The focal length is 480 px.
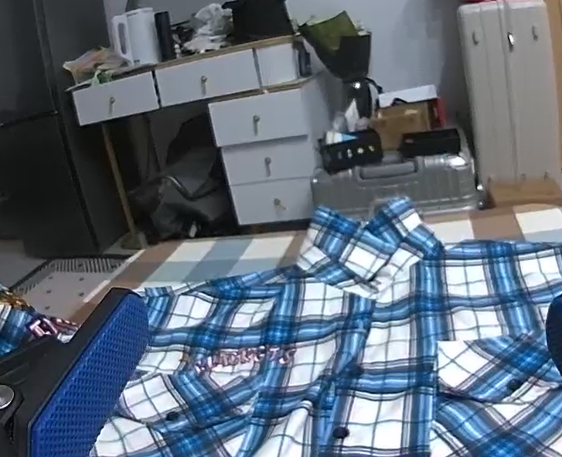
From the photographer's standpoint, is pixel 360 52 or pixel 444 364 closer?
pixel 444 364

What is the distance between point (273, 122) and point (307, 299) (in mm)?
1114

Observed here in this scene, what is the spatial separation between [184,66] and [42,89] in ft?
2.055

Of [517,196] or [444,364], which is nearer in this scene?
[444,364]

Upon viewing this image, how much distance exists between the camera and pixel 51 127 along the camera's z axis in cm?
170.1

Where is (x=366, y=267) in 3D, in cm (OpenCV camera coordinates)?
(8.7, 4.1, 49.3)

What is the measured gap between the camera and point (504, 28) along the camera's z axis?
46.13 inches

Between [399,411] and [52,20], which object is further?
[52,20]

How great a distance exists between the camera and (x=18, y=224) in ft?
6.472

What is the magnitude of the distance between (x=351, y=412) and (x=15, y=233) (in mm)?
2161

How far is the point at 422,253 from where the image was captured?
1.629ft

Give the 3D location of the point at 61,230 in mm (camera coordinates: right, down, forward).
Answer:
(-949, 37, 1914)

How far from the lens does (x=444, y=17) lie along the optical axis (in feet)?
5.283

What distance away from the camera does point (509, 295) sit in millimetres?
412

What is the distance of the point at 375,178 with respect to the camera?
4.112ft

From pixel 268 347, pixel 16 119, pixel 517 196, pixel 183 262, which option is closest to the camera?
pixel 268 347

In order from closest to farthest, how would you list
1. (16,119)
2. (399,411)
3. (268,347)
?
(399,411) < (268,347) < (16,119)

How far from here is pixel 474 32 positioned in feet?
3.960

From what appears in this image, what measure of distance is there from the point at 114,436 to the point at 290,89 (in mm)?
1282

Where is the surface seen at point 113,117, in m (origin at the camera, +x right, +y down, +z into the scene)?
(-0.613, -0.375, 1.619)

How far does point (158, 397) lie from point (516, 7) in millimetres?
1323

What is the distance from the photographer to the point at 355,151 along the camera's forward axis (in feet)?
4.161

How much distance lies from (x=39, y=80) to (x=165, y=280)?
1.427 meters
